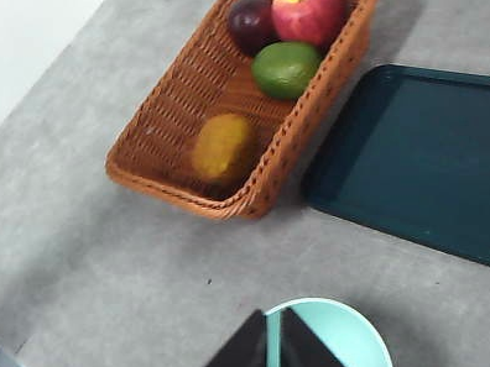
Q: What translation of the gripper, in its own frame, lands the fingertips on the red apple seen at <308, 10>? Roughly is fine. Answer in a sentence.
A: The end effector reaches the red apple seen at <308, 10> with its fingertips after moving 4 cm right, 4 cm up and 45 cm forward.
